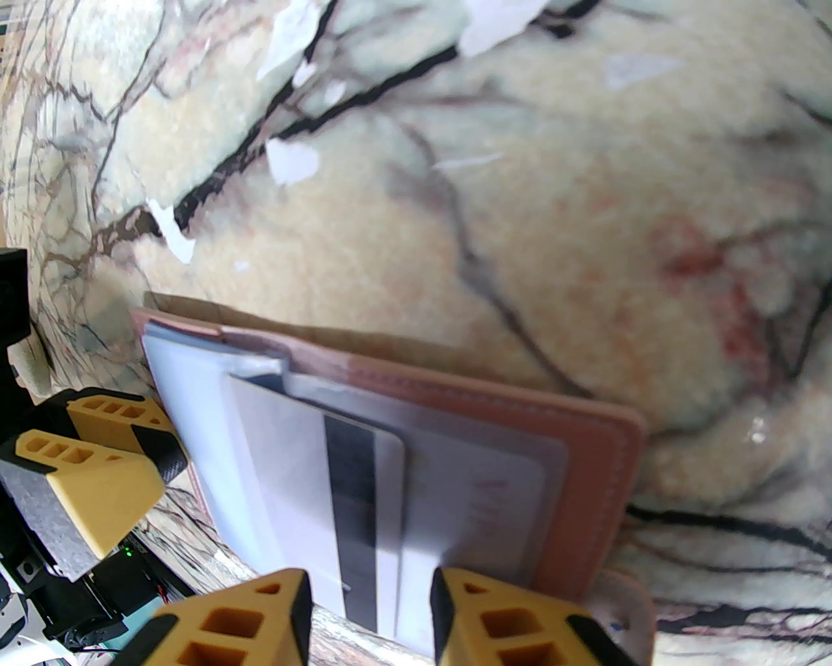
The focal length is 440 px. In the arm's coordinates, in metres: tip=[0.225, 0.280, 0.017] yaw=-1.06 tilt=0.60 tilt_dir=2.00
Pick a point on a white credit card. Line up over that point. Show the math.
White credit card: pixel (330, 473)
Going straight down, the gripper lands at: (403, 531)
Error right in the picture ~ -0.022 m
Error up in the picture ~ 0.009 m
Picture right, in the arm's axes = (cos(yaw), sin(yaw)) = (cos(-1.06), sin(-1.06)) = (0.489, -0.872)
Picture up, in the arm's axes = (-sin(yaw), cos(yaw)) = (0.872, 0.489)
Move = error right * picture right + error up * picture up = -0.022 * (0.489, -0.872) + 0.009 * (0.872, 0.489) = (-0.003, 0.024) m
Target = tip + move = (0.225, 0.280) + (-0.003, 0.024) = (0.222, 0.304) m
Distance to move = sqrt((-0.003)**2 + 0.024**2) = 0.024 m
Lined up already (within 0.02 m)? 0.024 >= 0.02, so no
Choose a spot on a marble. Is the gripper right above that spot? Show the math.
Marble: pixel (587, 204)
Going straight down, the gripper lands at: (403, 531)
Error right in the picture ~ 0.025 m
Error up in the picture ~ 0.075 m
Picture right, in the arm's axes = (cos(yaw), sin(yaw)) = (cos(-1.06), sin(-1.06)) = (0.489, -0.872)
Picture up, in the arm's axes = (-sin(yaw), cos(yaw)) = (0.872, 0.489)
Move = error right * picture right + error up * picture up = 0.025 * (0.489, -0.872) + 0.075 * (0.872, 0.489) = (0.078, 0.015) m
Target = tip + move = (0.225, 0.280) + (0.078, 0.015) = (0.303, 0.295) m
Distance to move = sqrt(0.078**2 + 0.015**2) = 0.079 m
Lined up (within 0.02 m)? 0.079 >= 0.02, so no
